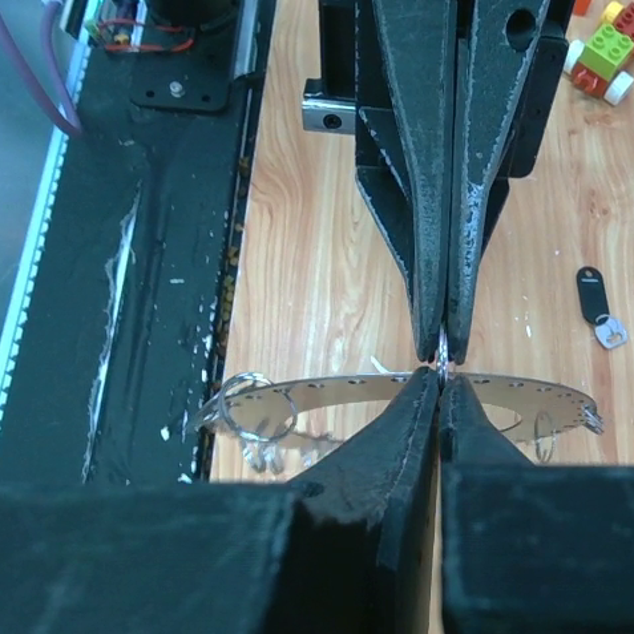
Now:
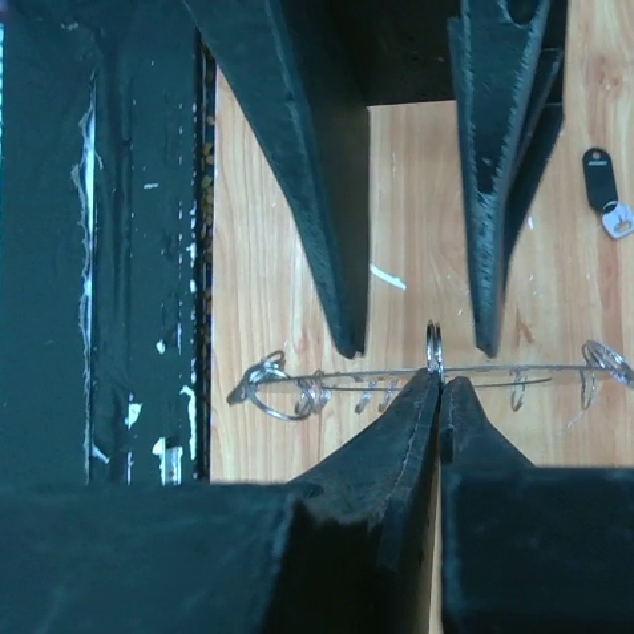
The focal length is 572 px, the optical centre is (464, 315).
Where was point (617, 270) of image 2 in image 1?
[610, 378]
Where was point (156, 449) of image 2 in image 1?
hidden
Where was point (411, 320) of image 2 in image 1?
hidden
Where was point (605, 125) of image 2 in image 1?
[596, 248]
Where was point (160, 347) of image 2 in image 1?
[164, 434]
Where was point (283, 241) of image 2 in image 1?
[296, 337]
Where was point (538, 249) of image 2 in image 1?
[536, 355]
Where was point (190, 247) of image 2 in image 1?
[206, 339]
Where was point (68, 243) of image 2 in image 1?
[91, 329]
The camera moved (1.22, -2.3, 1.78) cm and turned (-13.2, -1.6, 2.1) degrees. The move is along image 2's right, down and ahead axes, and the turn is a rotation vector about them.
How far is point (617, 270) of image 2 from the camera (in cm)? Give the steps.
In image 1: (610, 378)
Lens distortion: small
Without the rotation = (610, 378) rotated by (13.2, 1.6, -2.1) degrees = (627, 240)
Shift in y = 240 - 270 = -30 px
Pixels from centre = 240 - 315 = -75 px
Depth = (focal length * move down - pixels from centre * move ahead) / shift = (572 * (-2.3) - (-75) * 1.78) / (-30) = (-1315.6 - (-133.5)) / (-30) = -1182.1 / (-30) = 39.4 cm
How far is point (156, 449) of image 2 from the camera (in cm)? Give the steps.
In image 1: hidden, so can't triangulate
Depth ~ 35.3 cm
